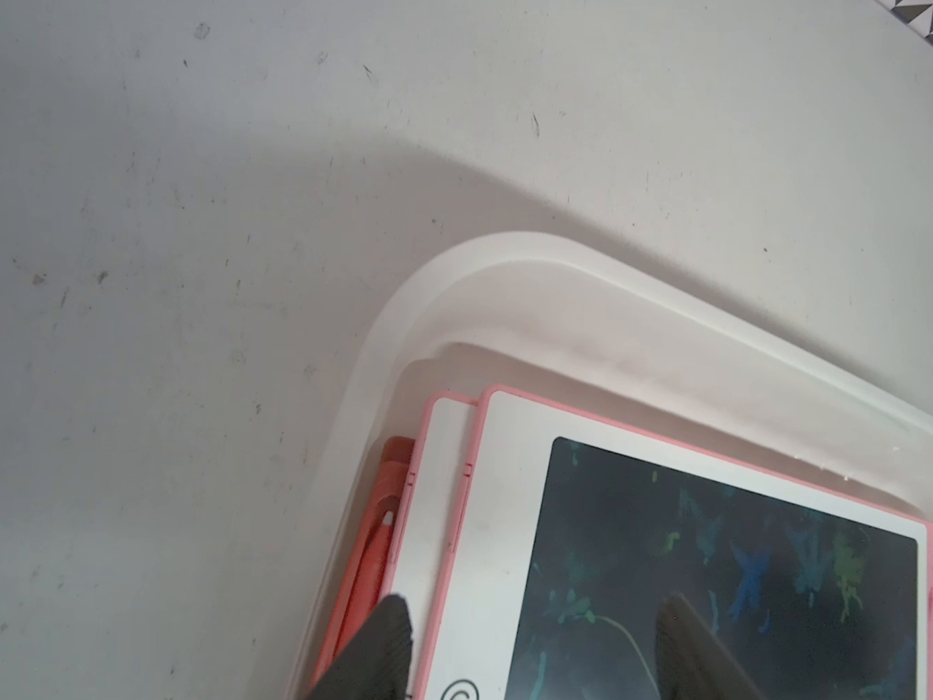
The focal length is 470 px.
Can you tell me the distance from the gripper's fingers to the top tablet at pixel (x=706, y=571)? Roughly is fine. 130 millimetres.
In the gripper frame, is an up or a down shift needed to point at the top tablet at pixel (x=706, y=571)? Down.
